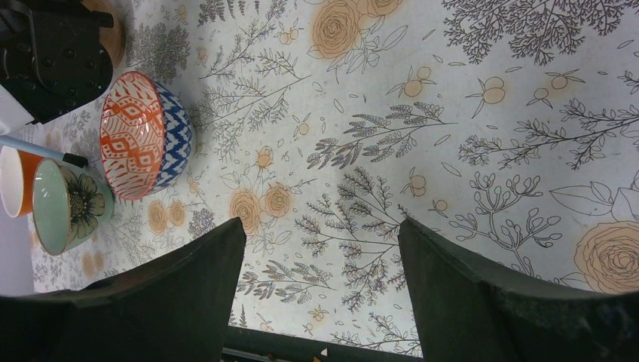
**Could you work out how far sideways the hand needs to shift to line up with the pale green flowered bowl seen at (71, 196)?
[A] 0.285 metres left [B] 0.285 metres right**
A

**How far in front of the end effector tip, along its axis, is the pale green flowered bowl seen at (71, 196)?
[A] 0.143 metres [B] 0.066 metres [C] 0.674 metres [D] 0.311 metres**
A

